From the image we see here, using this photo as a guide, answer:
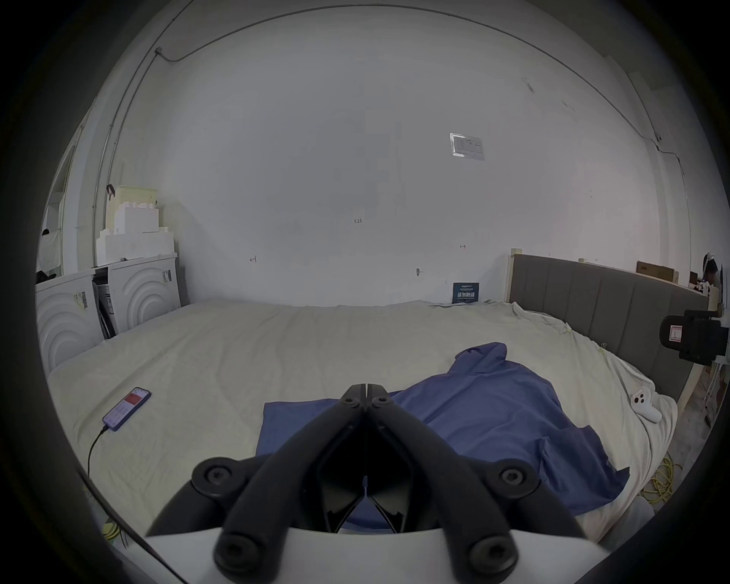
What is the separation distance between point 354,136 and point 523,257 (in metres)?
1.181

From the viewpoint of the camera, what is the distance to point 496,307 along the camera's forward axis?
1.033 metres

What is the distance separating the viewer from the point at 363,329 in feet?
2.682

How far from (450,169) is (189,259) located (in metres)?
1.818

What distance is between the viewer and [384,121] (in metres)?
1.003

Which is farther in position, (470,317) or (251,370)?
(470,317)

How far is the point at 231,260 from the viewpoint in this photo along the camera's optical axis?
1192 mm

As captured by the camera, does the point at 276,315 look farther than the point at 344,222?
No

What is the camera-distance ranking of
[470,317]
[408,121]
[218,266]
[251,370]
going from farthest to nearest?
1. [218,266]
2. [408,121]
3. [470,317]
4. [251,370]

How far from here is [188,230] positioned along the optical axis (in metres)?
1.143

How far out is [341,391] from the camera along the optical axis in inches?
17.85

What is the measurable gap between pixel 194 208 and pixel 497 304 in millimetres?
2047

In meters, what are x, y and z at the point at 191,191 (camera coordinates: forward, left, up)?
(1.079, 1.234, 0.718)

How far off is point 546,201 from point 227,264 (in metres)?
2.206

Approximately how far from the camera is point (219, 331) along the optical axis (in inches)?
28.33

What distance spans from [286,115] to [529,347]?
5.594ft

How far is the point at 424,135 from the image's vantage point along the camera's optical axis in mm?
1018

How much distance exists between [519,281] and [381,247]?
81.7cm

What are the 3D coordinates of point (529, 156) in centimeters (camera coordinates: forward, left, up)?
(100.0, -113.1, 94.4)

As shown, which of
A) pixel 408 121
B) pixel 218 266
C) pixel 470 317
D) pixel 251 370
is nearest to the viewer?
pixel 251 370

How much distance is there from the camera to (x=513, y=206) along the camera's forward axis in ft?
3.593

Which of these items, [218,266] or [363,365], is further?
[218,266]

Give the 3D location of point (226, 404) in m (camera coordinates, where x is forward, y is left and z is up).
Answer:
(0.367, 0.304, -0.244)
